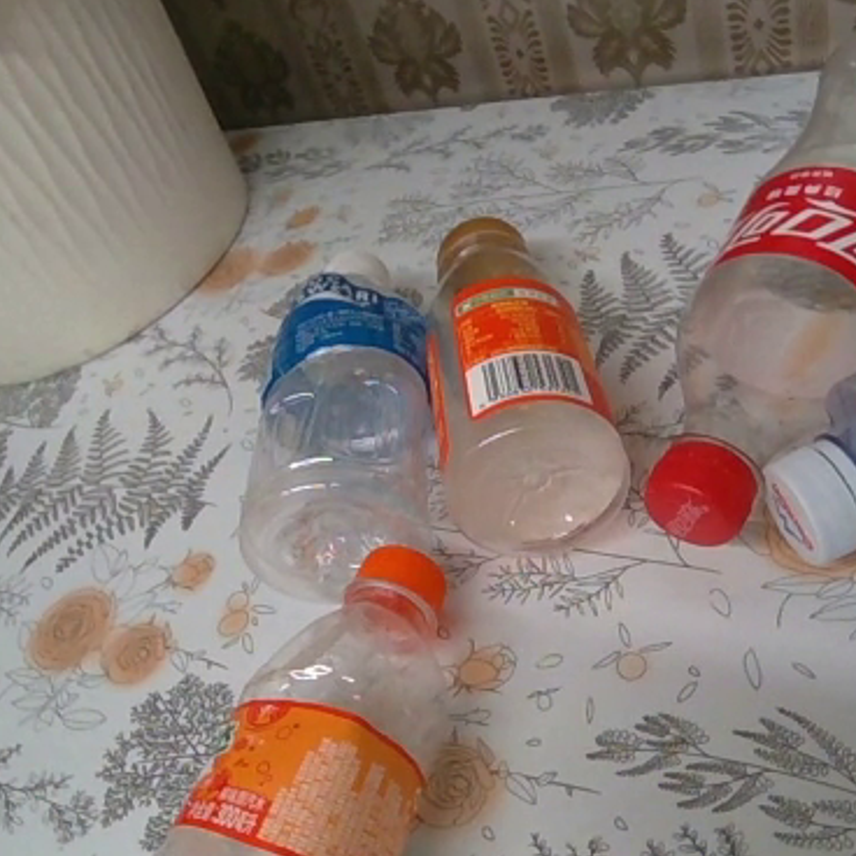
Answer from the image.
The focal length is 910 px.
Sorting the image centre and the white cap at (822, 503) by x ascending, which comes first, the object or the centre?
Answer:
The centre.
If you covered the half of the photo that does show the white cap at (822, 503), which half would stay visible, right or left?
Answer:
Left.
